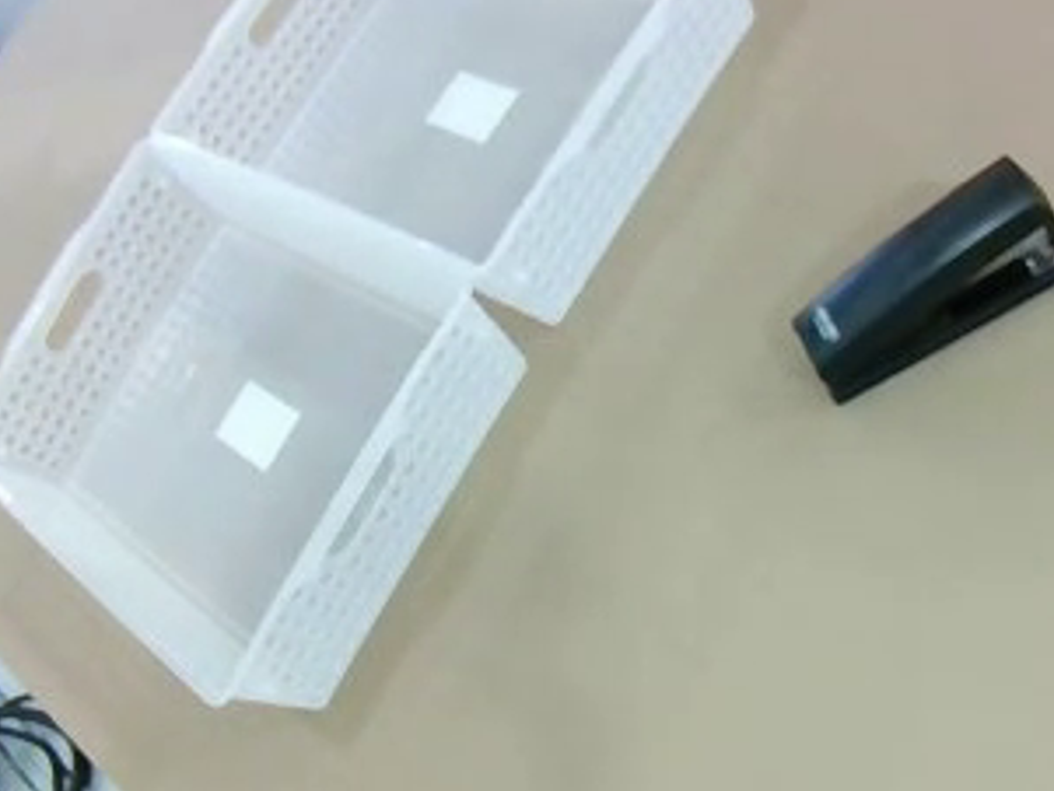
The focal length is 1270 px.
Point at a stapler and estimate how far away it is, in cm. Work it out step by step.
Position in the image: (943, 278)
Edges: (805, 348), (1052, 208)
Apparent size = sqrt((1052 - 805)^2 + (348 - 208)^2) = 284 px
Actual size: about 11.1 cm
Distance = focal length * actual size / apparent size = 1270 * 11.1 / 284 = 49.6 cm
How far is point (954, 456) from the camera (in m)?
0.500
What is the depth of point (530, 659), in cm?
54.3
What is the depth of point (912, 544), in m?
0.495
